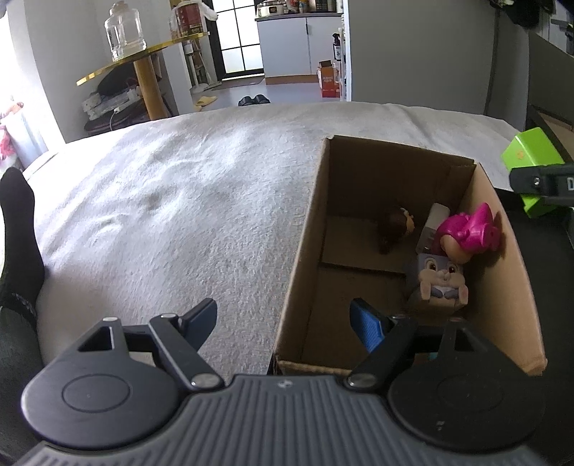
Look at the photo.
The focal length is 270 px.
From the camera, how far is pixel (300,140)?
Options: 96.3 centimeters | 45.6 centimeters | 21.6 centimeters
45.6 centimeters
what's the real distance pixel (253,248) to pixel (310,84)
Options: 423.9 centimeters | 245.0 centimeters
245.0 centimeters
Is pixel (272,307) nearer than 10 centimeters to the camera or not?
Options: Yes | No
No
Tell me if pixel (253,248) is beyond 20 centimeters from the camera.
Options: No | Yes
Yes
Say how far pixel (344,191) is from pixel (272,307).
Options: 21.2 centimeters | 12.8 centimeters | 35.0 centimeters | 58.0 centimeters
12.8 centimeters
